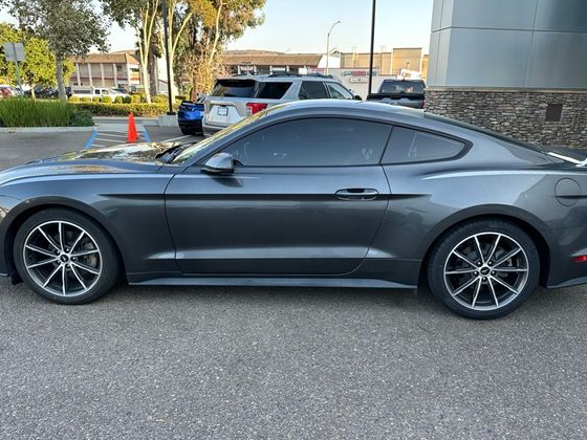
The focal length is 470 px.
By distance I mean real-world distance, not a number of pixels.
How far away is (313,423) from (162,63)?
5167 centimetres

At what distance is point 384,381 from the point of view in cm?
266

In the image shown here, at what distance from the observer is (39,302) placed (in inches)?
140

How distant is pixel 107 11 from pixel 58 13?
5614 millimetres

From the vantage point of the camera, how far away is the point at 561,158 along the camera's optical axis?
3519 mm

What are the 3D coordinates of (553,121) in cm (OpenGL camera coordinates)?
(624, 237, -1130)

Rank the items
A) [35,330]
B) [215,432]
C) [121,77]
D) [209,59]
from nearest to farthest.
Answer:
[215,432]
[35,330]
[209,59]
[121,77]

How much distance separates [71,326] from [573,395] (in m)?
3.10

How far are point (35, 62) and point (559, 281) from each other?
1794 inches

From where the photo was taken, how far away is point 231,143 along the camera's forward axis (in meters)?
3.42

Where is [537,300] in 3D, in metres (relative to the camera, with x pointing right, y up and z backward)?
(1.93, -0.64, -3.72)

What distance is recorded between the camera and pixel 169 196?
10.8 ft

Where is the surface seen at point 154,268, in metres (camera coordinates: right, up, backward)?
(-0.99, -0.35, -3.41)

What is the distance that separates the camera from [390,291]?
385 cm

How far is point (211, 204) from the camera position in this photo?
330 cm

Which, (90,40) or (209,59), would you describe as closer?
(90,40)

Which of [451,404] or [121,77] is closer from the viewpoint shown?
[451,404]

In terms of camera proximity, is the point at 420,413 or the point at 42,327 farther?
the point at 42,327

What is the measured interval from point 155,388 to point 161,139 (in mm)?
11928

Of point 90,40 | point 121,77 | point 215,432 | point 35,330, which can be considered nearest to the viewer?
point 215,432

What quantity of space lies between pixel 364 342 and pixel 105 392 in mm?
1564

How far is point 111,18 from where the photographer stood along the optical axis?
24221mm

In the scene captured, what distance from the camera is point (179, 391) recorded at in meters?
2.56
